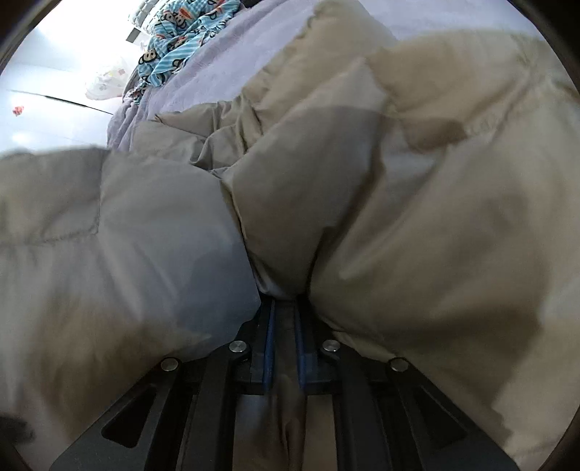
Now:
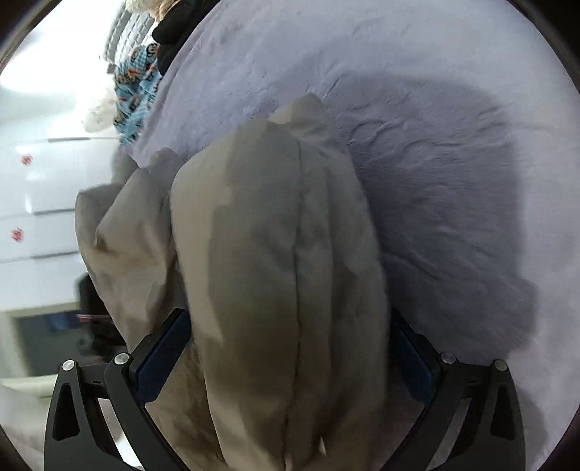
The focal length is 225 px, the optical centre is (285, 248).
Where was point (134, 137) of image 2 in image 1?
[164, 77]
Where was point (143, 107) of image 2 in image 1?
[193, 43]
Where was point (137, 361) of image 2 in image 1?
on the gripper
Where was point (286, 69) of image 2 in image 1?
out of view
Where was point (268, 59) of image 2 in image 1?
out of view
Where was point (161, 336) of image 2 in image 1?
on the gripper
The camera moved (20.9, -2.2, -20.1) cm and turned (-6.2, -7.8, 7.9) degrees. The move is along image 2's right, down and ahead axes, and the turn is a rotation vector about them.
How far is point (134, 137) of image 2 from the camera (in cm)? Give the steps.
Match in image 1: (164, 77)
Lens distortion: too large to triangulate
Depth ≈ 54.6 cm
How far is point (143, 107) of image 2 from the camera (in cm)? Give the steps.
Match in image 1: (193, 43)
Lens distortion: too large to triangulate
Depth ≈ 47.1 cm
